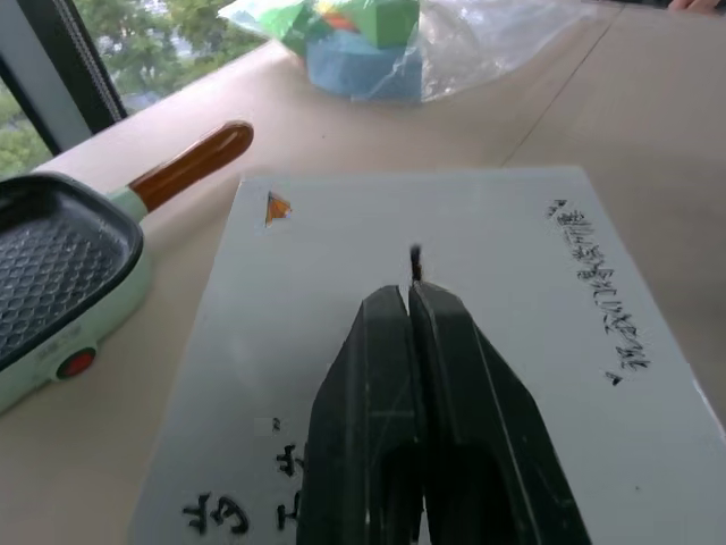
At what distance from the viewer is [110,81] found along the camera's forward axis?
0.787 metres

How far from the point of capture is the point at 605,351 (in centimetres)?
11.2

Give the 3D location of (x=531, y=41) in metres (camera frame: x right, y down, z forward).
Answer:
(0.210, -0.290, 0.549)

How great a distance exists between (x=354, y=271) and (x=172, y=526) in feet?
0.248

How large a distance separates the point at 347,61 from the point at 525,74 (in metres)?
0.205

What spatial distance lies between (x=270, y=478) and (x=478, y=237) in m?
0.090

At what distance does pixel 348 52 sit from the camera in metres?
0.472

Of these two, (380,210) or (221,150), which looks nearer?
(380,210)

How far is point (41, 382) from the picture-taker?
10.41 inches

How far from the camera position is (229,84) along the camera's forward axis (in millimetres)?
532

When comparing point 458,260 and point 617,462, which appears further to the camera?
point 458,260

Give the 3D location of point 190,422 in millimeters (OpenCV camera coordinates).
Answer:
(-39, 33, 99)

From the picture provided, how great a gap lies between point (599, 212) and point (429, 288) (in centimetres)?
8.7

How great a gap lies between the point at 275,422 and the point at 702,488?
0.091m

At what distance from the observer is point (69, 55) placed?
726mm

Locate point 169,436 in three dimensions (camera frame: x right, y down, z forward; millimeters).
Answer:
(-42, 36, 97)

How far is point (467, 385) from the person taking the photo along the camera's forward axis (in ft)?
0.210

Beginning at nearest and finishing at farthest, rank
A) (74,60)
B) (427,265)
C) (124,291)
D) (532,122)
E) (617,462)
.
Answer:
1. (617,462)
2. (427,265)
3. (124,291)
4. (532,122)
5. (74,60)

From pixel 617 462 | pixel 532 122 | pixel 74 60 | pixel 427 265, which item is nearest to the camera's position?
pixel 617 462

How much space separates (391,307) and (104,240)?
0.289m

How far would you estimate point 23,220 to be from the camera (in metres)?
0.324

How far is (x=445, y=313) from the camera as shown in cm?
7.8

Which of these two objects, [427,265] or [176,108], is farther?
[176,108]
